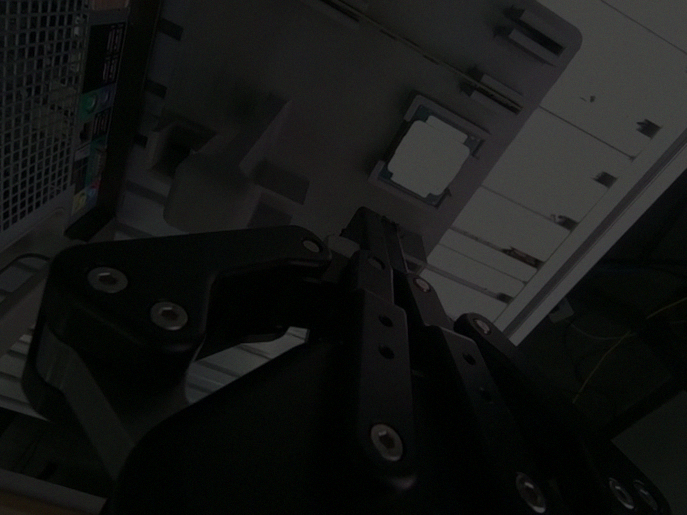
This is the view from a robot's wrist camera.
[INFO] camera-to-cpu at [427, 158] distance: 27.6 cm
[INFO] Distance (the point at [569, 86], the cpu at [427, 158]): 10.1 cm
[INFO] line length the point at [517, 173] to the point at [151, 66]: 25.7 cm
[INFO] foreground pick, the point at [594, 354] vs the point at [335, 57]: The point at [335, 57]
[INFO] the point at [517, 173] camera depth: 30.1 cm
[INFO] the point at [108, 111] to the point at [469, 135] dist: 23.2 cm
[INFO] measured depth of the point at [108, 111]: 27.0 cm
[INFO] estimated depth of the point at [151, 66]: 27.1 cm
